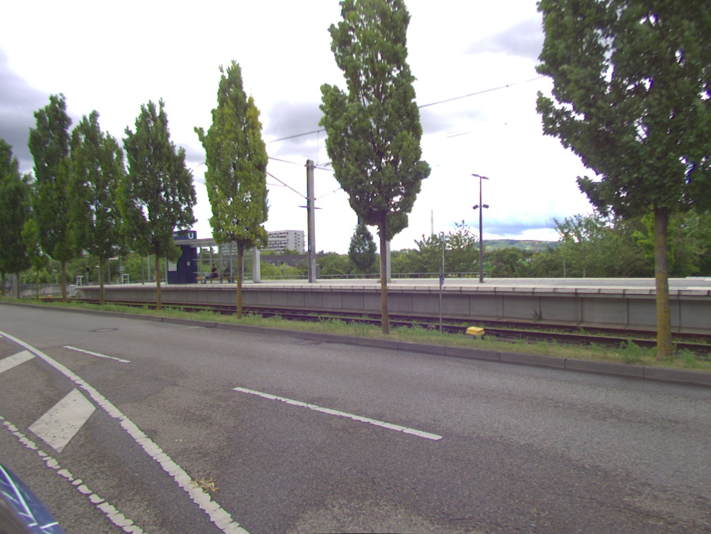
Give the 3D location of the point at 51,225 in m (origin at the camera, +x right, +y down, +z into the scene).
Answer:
(-16.37, -2.15, 24.25)

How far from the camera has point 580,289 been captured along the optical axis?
1238 cm

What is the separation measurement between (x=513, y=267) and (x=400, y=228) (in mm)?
34319

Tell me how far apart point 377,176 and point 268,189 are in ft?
15.6

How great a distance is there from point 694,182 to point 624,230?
44714 millimetres

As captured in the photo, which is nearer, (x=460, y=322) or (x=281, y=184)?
(x=460, y=322)

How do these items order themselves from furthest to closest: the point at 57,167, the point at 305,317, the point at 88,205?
the point at 57,167
the point at 88,205
the point at 305,317

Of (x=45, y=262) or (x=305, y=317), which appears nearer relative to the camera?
(x=305, y=317)

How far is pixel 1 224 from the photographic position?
103ft

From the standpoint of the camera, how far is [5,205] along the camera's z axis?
103ft

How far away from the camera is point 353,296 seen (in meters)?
18.7

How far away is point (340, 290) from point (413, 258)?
19019 millimetres

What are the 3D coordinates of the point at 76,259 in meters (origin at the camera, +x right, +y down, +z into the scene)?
(-15.94, -0.41, 25.75)

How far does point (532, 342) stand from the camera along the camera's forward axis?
429 inches

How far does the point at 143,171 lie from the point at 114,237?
561cm

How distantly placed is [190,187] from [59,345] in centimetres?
974

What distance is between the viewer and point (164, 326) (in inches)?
521

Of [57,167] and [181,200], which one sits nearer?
[181,200]

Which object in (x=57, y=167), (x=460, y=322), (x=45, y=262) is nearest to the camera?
(x=460, y=322)

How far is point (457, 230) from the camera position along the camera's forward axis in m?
31.6

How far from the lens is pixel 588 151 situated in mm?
7389

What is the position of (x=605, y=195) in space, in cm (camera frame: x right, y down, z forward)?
(429, -119, 750)

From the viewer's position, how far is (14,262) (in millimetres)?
31629
